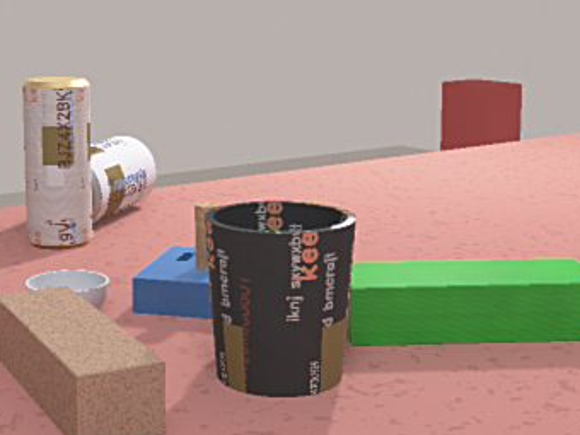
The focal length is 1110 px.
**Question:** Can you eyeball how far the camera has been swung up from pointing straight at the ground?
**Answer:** Roughly 77°.

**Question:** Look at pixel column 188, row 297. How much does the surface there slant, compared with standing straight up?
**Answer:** Roughly 0°.

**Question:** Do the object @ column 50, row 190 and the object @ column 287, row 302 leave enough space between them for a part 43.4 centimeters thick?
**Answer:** No.

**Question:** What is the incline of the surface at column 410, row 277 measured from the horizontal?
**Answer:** Roughly 0°.

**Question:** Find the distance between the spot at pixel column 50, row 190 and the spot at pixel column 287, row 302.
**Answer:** Roughly 35.4 centimeters.

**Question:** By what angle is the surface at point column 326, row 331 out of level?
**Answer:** Roughly 85°.

